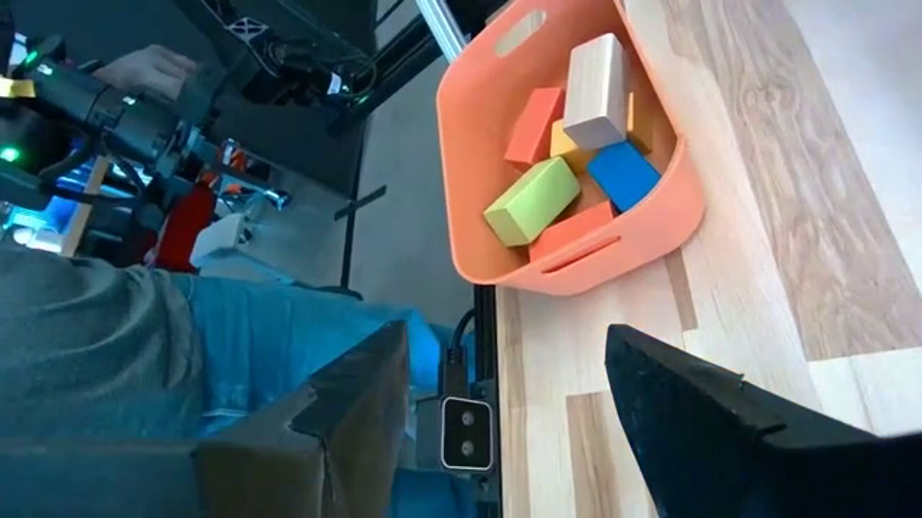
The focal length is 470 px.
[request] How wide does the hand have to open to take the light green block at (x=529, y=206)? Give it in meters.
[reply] Around 0.034m across.
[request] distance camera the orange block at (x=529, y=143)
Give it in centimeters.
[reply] That's 34.3cm.
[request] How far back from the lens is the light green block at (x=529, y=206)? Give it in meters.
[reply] Roughly 0.299m from the viewpoint.
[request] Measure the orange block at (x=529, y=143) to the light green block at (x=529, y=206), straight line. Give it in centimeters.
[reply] roughly 6.8cm
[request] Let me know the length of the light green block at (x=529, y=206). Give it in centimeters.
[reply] It's about 6.6cm long.
